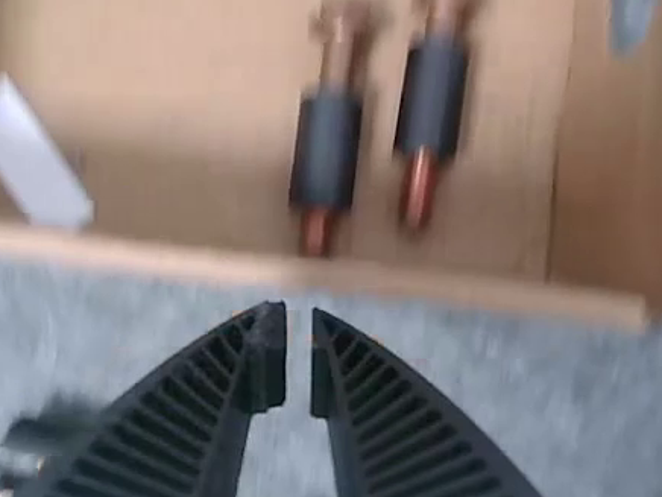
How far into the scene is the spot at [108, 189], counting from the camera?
roughly 8.1 in
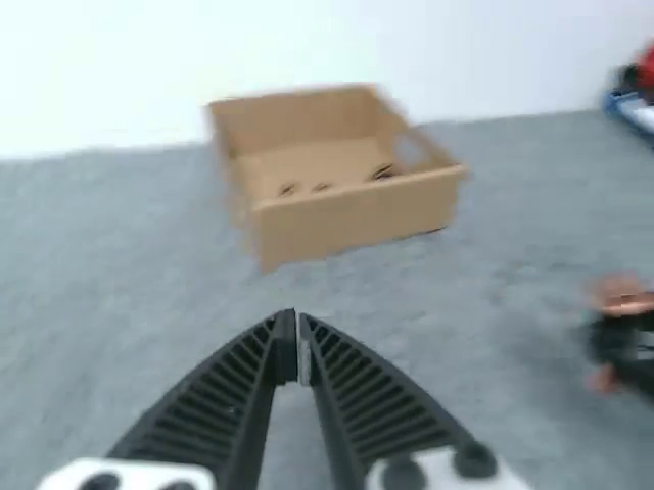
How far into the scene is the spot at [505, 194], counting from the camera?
roughly 19.1 in
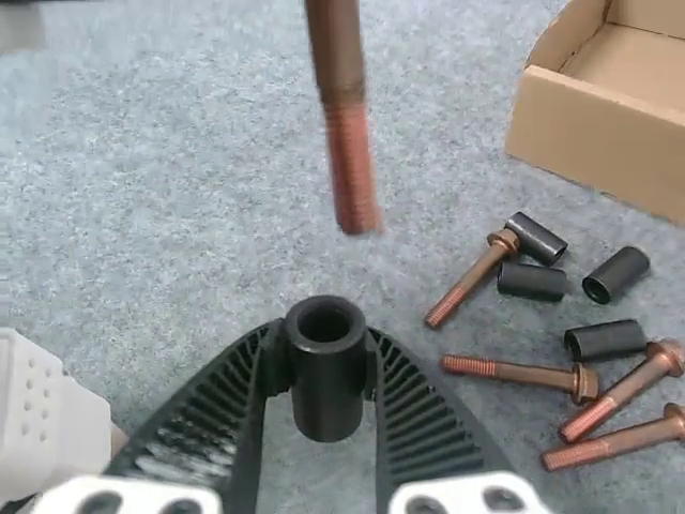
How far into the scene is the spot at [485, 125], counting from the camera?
roughly 14.0 in
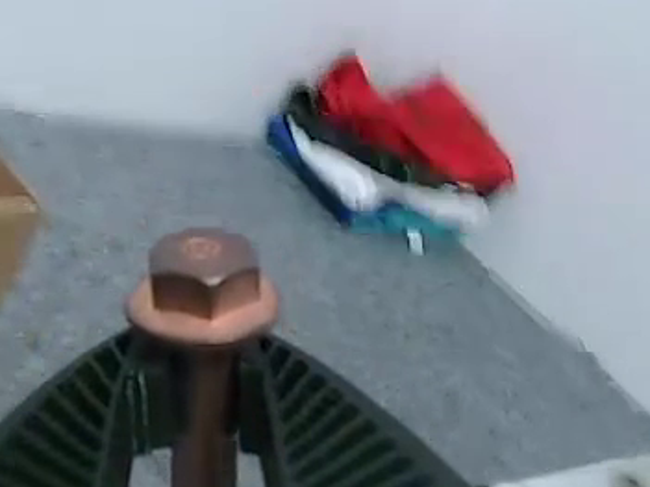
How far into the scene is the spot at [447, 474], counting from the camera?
roughly 3.8 in
